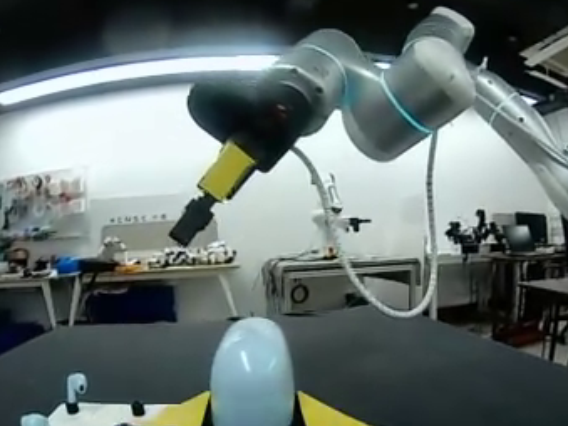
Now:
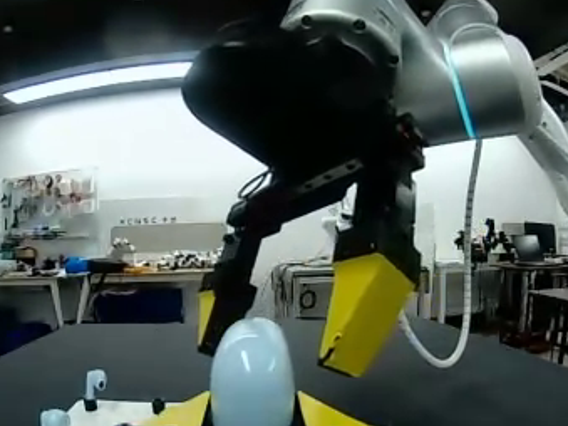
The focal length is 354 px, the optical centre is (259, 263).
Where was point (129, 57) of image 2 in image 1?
[116, 56]
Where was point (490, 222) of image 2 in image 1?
[480, 213]
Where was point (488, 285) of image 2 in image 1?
[480, 276]
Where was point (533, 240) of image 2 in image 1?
[524, 230]
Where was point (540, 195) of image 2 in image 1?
[529, 186]
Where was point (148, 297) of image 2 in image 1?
[140, 295]
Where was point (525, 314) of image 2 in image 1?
[517, 305]
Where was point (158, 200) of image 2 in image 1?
[147, 198]
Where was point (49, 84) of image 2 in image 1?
[36, 85]
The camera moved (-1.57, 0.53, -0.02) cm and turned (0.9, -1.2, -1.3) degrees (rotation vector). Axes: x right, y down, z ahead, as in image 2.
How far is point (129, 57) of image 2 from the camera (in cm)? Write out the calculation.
Same point in image 1: (116, 56)
Lens distortion: too large to triangulate
Depth ≈ 265.6 cm
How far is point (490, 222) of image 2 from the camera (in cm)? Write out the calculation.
Same point in image 1: (480, 213)
Lens distortion: too large to triangulate
Depth ≈ 267.0 cm
